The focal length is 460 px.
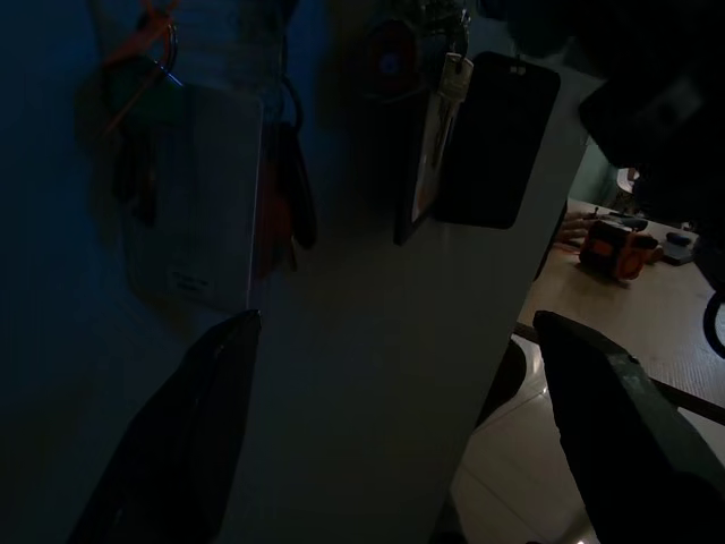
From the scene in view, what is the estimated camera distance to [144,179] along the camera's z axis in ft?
0.522

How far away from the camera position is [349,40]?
0.680 ft

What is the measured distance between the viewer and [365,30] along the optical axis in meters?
0.210

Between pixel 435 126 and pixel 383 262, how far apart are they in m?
0.100

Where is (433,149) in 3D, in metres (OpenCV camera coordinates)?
(0.036, -0.064, 0.233)

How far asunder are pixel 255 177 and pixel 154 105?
3.8 cm

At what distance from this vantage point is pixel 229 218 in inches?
6.41

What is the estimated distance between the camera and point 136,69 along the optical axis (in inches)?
5.38

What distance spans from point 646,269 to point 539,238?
59.9 cm

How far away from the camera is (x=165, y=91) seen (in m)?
0.141

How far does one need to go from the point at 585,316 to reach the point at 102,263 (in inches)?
24.03

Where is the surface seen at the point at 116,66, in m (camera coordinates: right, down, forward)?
(-0.075, -0.063, 0.135)

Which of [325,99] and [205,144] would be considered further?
[325,99]

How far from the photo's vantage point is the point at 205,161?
15.4 cm

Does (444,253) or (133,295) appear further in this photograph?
(444,253)

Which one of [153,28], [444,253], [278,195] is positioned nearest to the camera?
[153,28]

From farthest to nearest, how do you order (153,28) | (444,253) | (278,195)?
(444,253) > (278,195) > (153,28)

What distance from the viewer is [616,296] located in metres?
0.723

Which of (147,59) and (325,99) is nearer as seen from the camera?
(147,59)

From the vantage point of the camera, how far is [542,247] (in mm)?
427

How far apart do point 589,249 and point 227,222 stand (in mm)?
784

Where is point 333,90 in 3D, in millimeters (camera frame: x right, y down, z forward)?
(-14, -87, 214)
